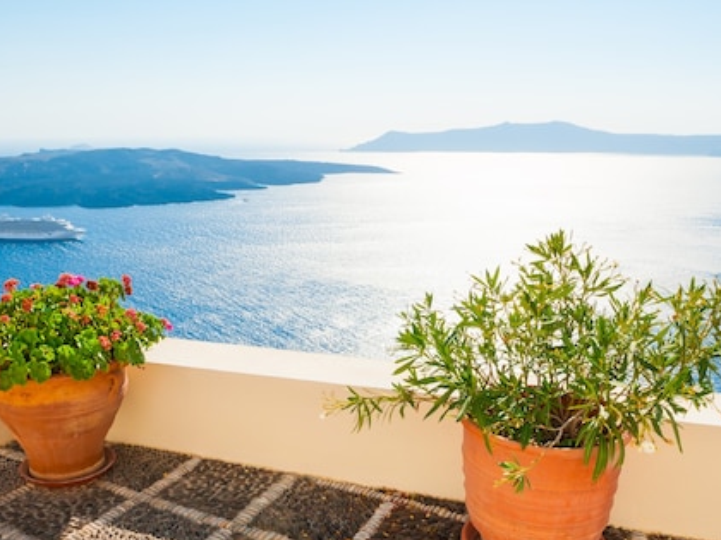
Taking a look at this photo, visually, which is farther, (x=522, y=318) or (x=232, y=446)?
(x=232, y=446)

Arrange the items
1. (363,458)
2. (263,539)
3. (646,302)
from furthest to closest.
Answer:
(363,458) → (263,539) → (646,302)

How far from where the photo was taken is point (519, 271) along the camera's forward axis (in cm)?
192

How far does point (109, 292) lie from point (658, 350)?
2.15 meters

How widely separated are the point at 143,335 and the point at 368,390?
987 mm

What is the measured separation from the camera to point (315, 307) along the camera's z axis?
215ft

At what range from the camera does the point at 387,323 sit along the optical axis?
6150cm

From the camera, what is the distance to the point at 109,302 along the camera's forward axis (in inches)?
107

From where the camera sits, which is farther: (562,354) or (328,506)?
(328,506)

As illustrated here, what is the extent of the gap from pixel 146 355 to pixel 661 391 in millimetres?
2142

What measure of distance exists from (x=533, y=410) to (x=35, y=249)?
82084mm

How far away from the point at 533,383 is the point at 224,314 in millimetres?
64106

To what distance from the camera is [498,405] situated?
1.90 meters

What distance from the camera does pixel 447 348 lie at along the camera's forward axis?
1.91 meters

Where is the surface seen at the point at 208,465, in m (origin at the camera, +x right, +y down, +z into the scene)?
(-0.66, 0.85, 2.76)

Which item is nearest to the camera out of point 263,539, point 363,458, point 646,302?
point 646,302

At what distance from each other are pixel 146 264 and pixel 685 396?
76.8 meters

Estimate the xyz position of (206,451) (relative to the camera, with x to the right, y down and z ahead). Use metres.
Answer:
(-0.68, 0.81, 2.82)

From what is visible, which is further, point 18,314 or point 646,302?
point 18,314

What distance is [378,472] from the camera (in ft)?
8.53

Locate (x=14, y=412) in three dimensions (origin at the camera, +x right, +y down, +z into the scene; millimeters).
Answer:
(-1346, 555, 2424)

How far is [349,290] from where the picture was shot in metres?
68.5

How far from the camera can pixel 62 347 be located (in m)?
2.38
